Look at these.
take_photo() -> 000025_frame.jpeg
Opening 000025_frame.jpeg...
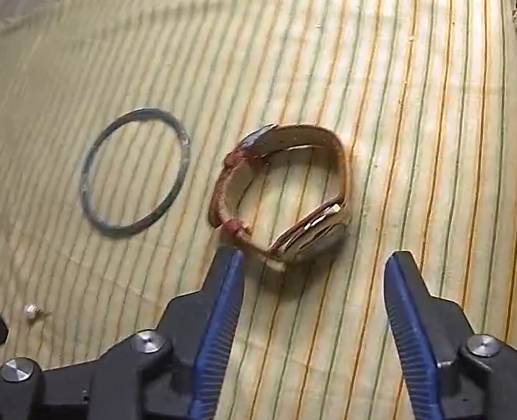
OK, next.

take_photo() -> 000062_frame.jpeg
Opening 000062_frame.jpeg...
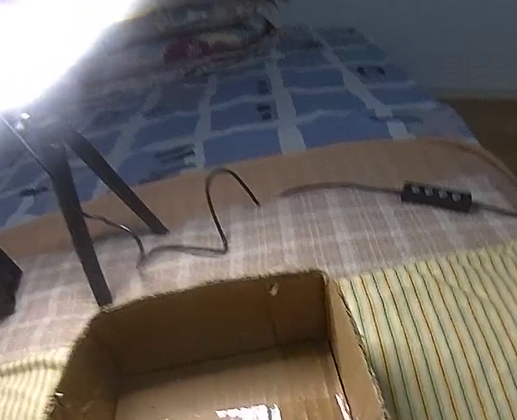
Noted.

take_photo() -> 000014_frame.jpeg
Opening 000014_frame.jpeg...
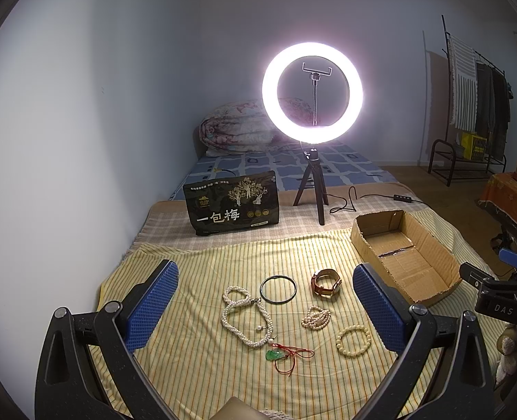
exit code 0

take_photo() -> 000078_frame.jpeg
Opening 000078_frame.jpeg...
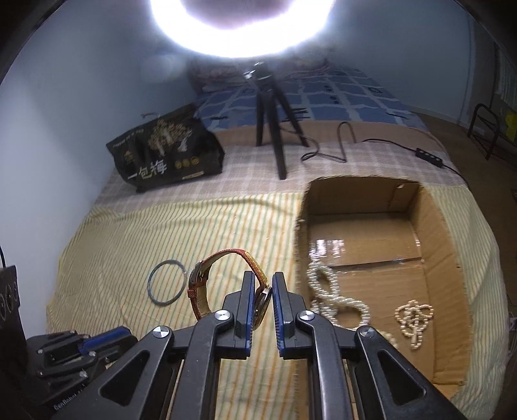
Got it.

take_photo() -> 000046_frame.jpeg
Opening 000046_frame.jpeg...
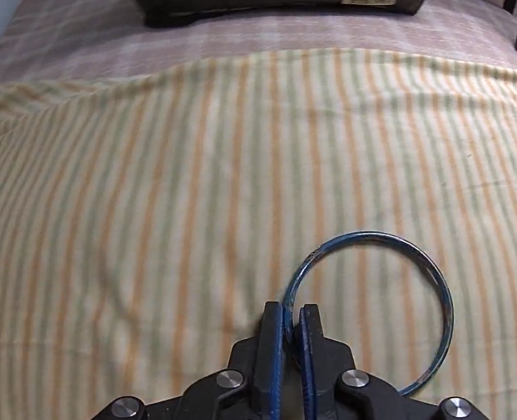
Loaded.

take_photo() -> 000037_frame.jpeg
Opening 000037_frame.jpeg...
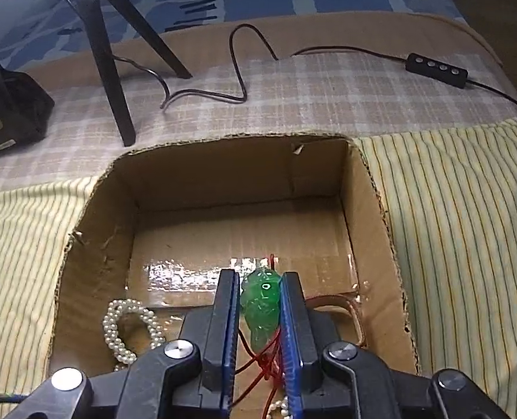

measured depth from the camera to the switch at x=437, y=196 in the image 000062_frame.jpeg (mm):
410
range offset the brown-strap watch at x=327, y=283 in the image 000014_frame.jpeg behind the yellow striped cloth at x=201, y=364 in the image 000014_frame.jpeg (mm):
126
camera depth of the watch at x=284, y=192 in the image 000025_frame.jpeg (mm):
197
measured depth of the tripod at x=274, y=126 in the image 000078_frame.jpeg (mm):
302
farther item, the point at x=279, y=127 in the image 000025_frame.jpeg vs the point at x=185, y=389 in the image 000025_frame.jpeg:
point at x=279, y=127 in the image 000025_frame.jpeg
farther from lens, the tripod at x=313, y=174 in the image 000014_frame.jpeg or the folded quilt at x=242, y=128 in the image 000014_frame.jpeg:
folded quilt
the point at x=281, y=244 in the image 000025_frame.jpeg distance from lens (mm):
167
